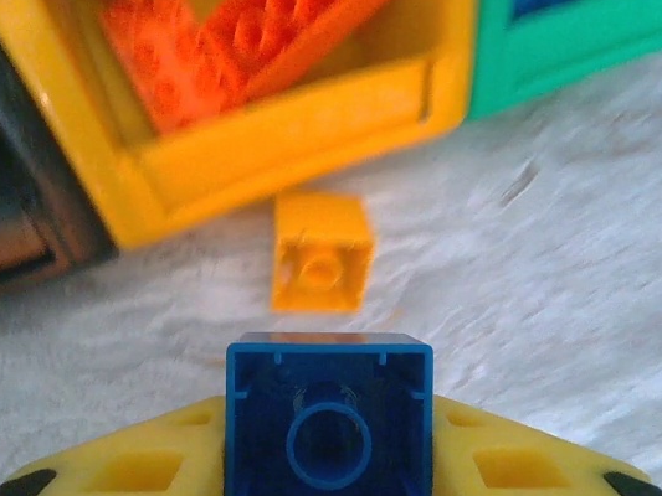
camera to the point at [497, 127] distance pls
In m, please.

About 0.206 m.

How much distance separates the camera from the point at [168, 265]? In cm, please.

That's 17.1 cm.

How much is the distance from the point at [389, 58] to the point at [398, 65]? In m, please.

Roughly 0.032 m.

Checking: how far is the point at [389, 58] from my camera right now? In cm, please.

The depth is 18.0 cm.

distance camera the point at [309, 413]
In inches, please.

It's roughly 3.0 in from the lens.

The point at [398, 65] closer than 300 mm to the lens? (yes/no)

Yes

